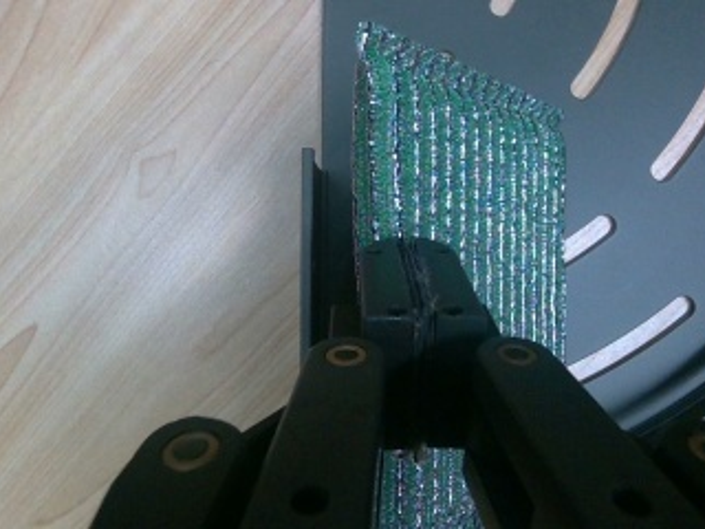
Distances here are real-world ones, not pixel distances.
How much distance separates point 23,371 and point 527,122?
0.199 metres

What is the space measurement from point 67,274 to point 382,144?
0.134 meters

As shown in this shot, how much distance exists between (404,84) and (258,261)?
85mm

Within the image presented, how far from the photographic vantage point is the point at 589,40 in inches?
6.45

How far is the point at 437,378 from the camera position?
0.082 meters

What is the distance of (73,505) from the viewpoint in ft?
0.592

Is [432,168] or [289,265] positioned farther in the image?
[289,265]

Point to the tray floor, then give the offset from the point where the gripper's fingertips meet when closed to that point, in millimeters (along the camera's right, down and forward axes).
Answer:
(664,100), offset (97, -65, 50)

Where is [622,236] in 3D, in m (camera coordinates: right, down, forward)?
(0.095, -0.010, 0.165)

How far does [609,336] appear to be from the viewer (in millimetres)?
167

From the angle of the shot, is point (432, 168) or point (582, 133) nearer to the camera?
point (432, 168)

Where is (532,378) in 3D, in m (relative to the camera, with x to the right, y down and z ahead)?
(0.026, 0.016, 0.068)

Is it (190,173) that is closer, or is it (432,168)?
(432,168)

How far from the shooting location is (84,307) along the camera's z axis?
178 millimetres

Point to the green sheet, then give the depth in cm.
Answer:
(465, 208), 12.6 cm

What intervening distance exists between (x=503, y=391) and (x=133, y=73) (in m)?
0.171

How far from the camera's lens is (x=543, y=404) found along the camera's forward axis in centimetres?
6.2

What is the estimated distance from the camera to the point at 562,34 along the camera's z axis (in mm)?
164

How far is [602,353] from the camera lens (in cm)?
16.7
